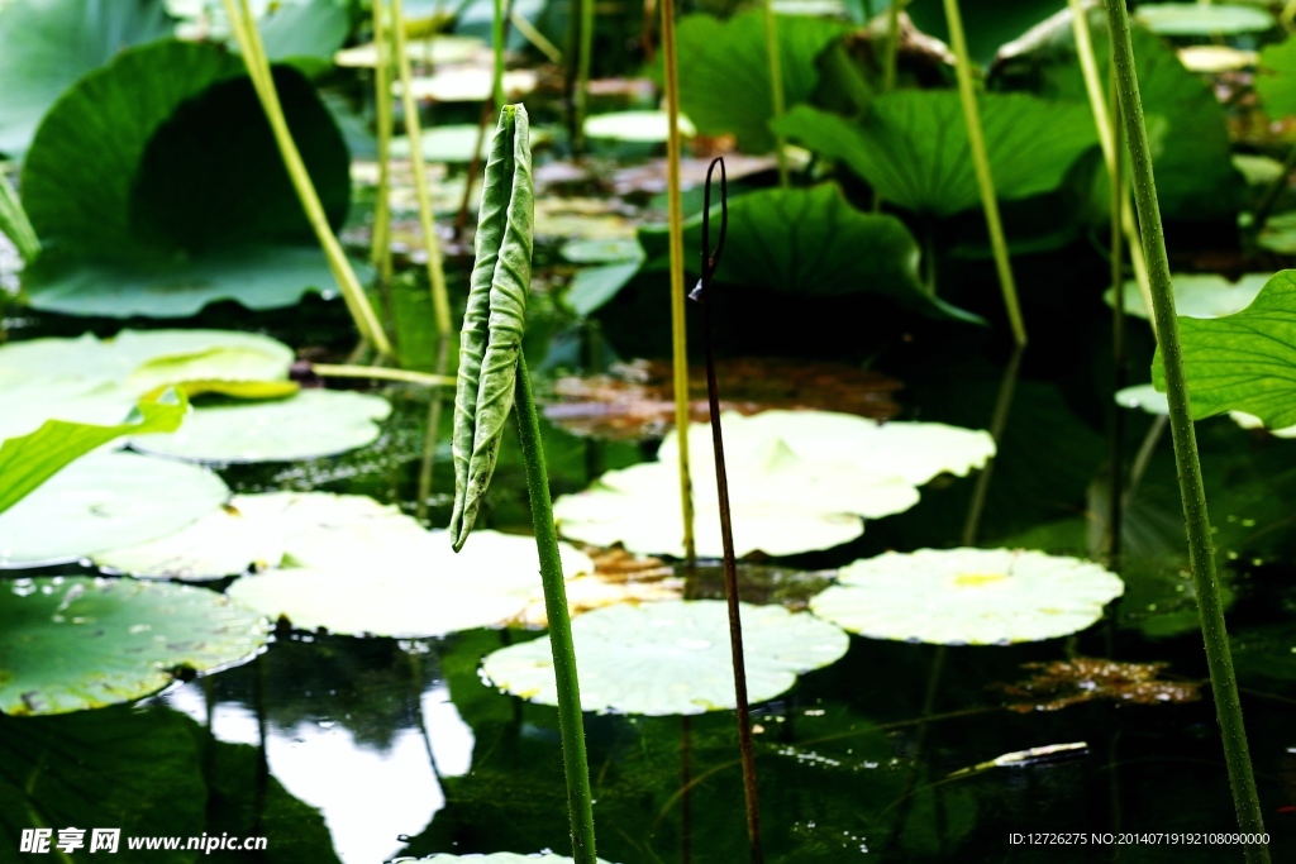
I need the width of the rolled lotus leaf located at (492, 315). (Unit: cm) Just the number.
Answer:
3.1
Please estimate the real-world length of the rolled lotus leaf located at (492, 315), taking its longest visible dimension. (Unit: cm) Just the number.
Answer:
24.0
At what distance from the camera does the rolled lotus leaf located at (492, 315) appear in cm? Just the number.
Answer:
112.1
